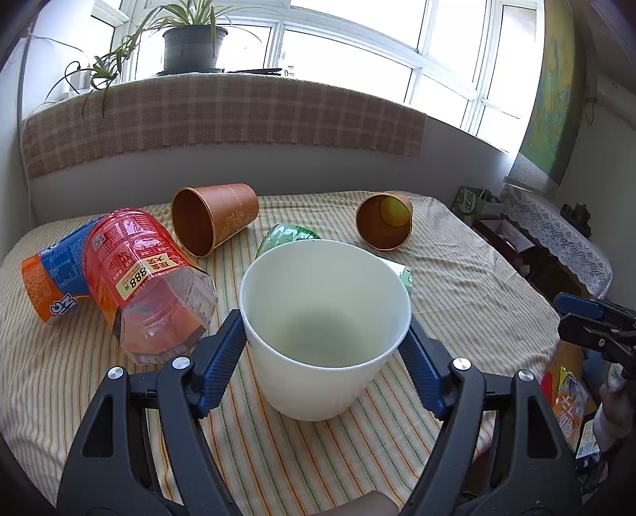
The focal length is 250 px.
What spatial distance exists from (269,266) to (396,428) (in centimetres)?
14.2

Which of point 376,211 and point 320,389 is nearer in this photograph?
point 320,389

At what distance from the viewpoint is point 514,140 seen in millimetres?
1273

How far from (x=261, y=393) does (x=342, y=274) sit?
0.324ft

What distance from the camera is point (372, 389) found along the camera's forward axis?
15.8 centimetres

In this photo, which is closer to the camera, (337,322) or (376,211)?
(337,322)

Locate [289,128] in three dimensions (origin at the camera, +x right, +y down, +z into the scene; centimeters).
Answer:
(-5.5, -23.2, 41.8)

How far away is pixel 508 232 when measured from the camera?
2.498 ft

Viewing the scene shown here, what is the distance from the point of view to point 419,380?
0.08 metres

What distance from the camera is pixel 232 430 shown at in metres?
0.12

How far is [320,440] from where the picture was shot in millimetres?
122

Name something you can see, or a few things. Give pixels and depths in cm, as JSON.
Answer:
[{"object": "red bottle", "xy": [146, 278], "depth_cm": 10.4}, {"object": "white cup", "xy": [324, 330], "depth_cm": 14.7}]

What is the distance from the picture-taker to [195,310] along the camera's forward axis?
0.15 metres

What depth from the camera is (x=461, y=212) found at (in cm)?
76.1

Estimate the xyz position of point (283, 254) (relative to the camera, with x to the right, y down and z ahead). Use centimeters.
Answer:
(-1.8, 0.1, 12.4)

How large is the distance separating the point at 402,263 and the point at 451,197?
0.61 metres

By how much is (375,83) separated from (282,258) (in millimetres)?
1462

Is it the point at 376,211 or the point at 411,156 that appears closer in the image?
the point at 376,211
